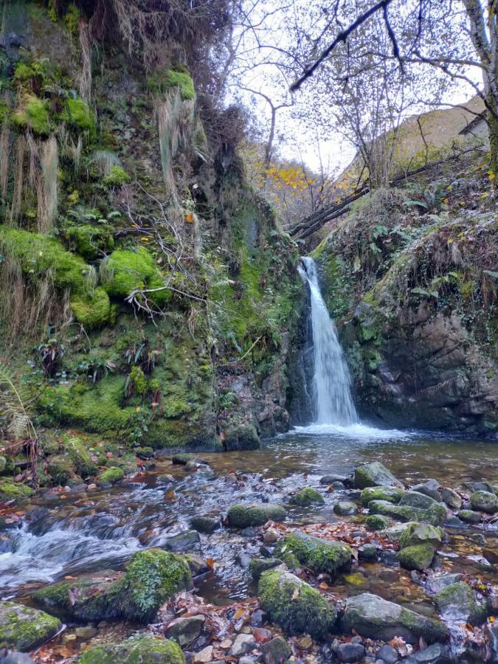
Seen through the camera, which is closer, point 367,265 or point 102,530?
point 102,530

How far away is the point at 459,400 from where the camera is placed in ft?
28.8

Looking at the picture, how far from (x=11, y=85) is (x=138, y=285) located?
3.74 metres

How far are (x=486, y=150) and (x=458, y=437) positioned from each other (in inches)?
375

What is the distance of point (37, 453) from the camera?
4734 mm

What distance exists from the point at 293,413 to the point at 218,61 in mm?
9021

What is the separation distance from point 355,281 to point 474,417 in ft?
15.4

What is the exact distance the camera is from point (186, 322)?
6.89 meters

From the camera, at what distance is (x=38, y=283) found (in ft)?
19.1

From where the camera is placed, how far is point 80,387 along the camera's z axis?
579 centimetres

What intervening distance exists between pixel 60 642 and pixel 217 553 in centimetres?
125

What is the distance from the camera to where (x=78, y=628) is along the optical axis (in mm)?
2326

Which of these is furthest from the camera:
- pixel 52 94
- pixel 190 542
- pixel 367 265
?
pixel 367 265

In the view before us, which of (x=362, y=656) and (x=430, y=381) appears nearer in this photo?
(x=362, y=656)

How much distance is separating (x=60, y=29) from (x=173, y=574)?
8556 mm

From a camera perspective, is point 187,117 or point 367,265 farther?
point 367,265

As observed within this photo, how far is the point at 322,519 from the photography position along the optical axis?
12.4ft

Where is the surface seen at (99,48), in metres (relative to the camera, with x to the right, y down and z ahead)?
(-2.73, -5.18, 7.65)

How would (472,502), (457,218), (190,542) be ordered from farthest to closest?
(457,218)
(472,502)
(190,542)

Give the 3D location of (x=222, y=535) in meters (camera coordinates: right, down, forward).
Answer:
(-0.22, 1.72, 3.53)

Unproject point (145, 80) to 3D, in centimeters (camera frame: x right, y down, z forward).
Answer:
(-199, -483, 805)

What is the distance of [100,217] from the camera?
6.74 meters

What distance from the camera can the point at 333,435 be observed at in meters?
8.42
